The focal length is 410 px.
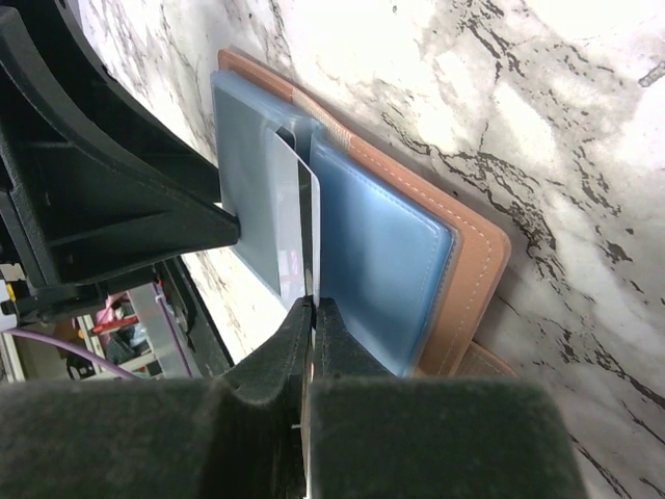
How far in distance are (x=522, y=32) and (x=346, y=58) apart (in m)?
0.06

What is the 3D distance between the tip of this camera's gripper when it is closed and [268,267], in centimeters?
4.7

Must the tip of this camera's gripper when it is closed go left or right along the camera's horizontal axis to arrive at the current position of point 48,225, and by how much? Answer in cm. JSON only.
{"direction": "left", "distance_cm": 10.4}

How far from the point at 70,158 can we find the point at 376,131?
0.366ft

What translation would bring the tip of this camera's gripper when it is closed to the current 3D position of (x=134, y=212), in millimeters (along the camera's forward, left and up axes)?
(21, 79, 36)

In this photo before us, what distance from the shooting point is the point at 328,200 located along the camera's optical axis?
5.36 inches

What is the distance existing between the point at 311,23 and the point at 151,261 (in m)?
0.12

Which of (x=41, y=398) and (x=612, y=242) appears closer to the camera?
(x=41, y=398)

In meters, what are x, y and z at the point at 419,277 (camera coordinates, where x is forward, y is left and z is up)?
(0.113, -0.023, -0.007)

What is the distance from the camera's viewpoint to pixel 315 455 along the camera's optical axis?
0.03 meters

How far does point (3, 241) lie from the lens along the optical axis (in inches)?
6.07

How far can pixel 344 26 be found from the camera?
0.12 meters

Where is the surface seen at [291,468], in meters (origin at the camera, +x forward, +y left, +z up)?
(0.063, 0.007, -0.034)

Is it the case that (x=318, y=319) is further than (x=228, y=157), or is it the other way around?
(x=228, y=157)

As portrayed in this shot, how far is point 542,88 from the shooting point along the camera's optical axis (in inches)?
3.32

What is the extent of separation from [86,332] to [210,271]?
192.0cm

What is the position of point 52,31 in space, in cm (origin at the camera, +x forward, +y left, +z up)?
(16.3, 11.5, 8.9)

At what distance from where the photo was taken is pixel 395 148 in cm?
12.4

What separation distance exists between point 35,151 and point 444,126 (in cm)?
13.8

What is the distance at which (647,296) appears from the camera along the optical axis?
0.264 feet

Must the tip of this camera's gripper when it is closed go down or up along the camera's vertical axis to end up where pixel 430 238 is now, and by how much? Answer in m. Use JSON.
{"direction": "up", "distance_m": 0.023}

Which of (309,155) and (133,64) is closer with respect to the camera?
(309,155)

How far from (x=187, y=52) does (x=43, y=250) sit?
140mm

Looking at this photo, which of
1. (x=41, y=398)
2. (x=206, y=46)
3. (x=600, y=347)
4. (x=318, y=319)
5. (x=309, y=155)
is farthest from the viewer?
(x=206, y=46)

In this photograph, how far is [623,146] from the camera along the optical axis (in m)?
0.08

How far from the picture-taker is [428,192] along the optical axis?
10.8 cm

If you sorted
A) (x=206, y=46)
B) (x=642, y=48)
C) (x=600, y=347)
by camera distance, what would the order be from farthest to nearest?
(x=206, y=46)
(x=600, y=347)
(x=642, y=48)
